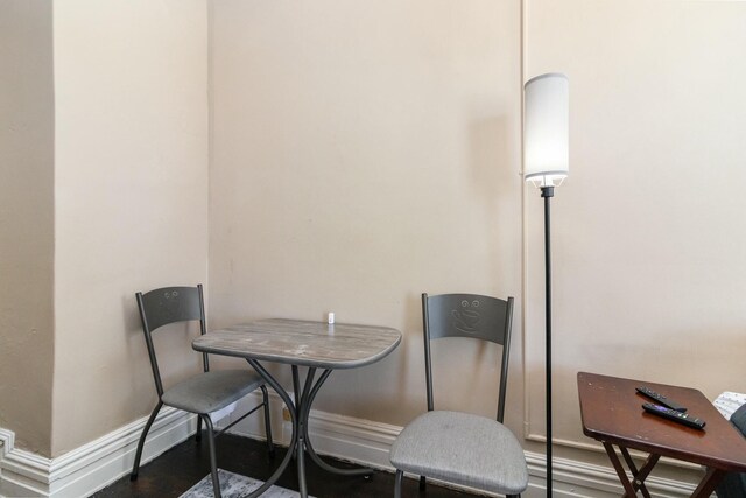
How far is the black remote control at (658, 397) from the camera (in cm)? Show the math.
Edges: (636, 388), (685, 412)
Real size parallel to the image plane ≈ 18.2 cm
Apparent size = sqrt((685 - 636)^2 + (412 - 388)^2) = 55 px
Focal length ≈ 340 px
Depth = focal length * real size / apparent size = 340 * 18.2 / 55 = 112.5 cm
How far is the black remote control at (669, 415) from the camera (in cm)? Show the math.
Edges: (642, 404), (705, 426)
Real size parallel to the image plane ≈ 20.1 cm
Apparent size = sqrt((705 - 642)^2 + (426 - 404)^2) = 67 px
Depth = focal length * real size / apparent size = 340 * 20.1 / 67 = 102.0 cm
